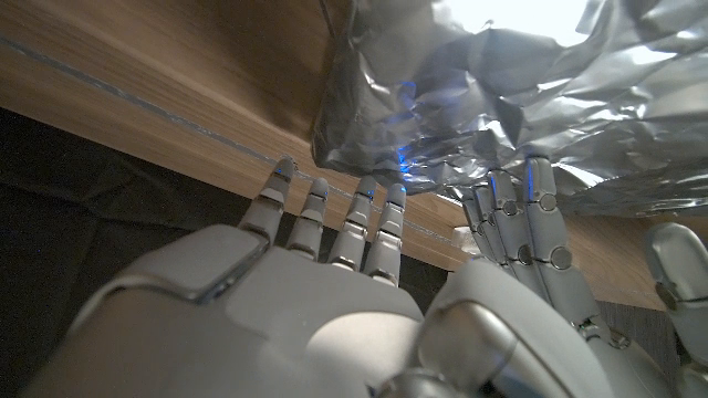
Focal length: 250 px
[request] Of the lifted foil located at (499,100) and the surface at (94,156), which one is farther from the camera?
[reply] surface at (94,156)
[request] Looking at this photo, what's the depth of the surface at (323,127)? Measure in millimeters. Leave out the unit.
[reply] 158
[request] What is the distance between the camera and the surface at (134,158)? Measure in millimeters. Leave out the unit.
[reply] 405
[request] distance from camera to the surface at (125,137)? Measure in millimeters. Leave out the unit.
[reply] 327
[request] How far does the camera sit from the surface at (611,171)? Measure in millimeters. Leave out the unit.
[reply] 147
[request] Not the pixel distance, the real one: how far is the lifted foil located at (499,100) from the surface at (125,137)? Measure in millimeters. Leave out the unit.
[reply] 433
